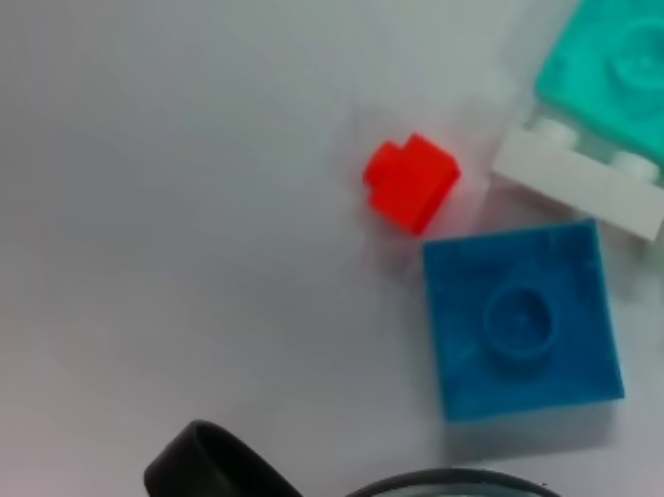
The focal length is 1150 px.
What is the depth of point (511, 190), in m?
0.219
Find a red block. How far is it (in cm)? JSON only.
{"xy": [410, 177], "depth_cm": 21.0}
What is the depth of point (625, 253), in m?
0.215
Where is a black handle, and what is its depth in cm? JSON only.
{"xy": [213, 488], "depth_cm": 17.7}
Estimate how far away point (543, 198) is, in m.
0.217
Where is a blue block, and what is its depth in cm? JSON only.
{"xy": [520, 317], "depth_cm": 20.6}
